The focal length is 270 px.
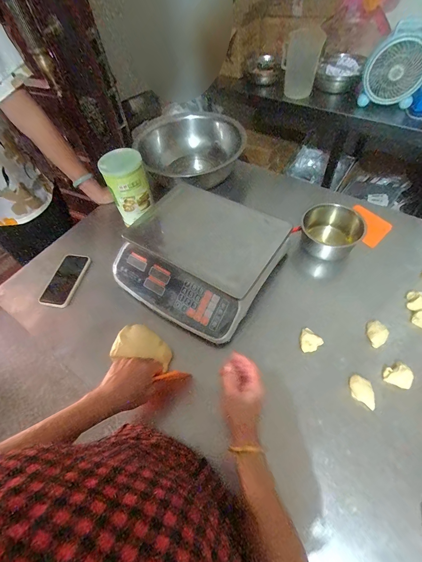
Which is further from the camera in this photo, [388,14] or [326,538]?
[388,14]

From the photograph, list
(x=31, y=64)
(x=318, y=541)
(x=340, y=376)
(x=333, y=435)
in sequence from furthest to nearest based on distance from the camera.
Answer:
1. (x=31, y=64)
2. (x=340, y=376)
3. (x=333, y=435)
4. (x=318, y=541)

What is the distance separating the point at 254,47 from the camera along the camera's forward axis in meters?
1.329

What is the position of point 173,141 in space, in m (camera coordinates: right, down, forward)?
(-0.129, -0.474, 0.917)

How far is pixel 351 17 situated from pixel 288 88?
45.5 centimetres

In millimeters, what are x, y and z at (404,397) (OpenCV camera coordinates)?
(343, 208, 480)

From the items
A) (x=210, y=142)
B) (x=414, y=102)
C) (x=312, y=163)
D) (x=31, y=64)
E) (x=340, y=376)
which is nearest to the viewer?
(x=340, y=376)

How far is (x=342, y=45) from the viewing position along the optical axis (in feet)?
4.231

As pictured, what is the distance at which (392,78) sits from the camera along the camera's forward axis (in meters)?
1.022

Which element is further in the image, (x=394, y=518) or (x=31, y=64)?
(x=31, y=64)

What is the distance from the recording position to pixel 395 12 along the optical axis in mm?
1204

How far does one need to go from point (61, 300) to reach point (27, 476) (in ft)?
1.770

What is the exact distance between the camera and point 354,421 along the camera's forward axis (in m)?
0.467

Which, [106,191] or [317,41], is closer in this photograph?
[106,191]

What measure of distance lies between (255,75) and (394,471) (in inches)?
63.43

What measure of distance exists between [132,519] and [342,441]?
389 millimetres

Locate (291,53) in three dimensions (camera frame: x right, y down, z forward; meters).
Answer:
(0.334, -0.946, 1.126)

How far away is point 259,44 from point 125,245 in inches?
53.49

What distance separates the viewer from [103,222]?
900 mm

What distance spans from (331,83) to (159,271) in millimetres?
1256

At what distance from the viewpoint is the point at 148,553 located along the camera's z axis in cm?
18.1

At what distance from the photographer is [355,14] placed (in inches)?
48.59

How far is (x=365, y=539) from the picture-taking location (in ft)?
1.270
